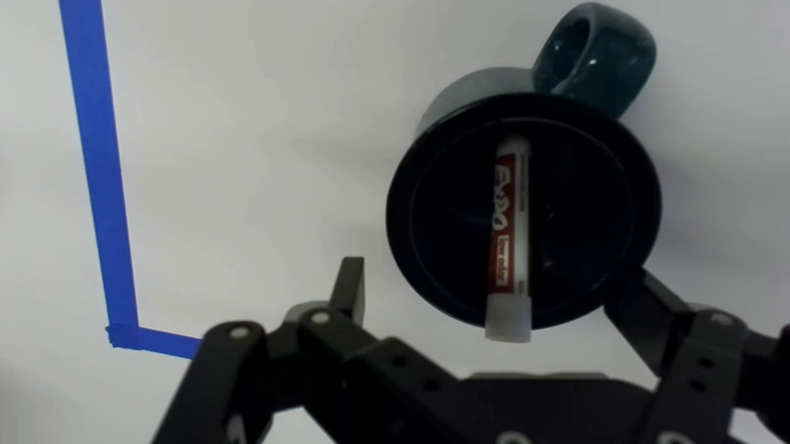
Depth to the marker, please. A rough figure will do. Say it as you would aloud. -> Nineteen centimetres
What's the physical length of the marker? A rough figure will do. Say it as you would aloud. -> Nine centimetres
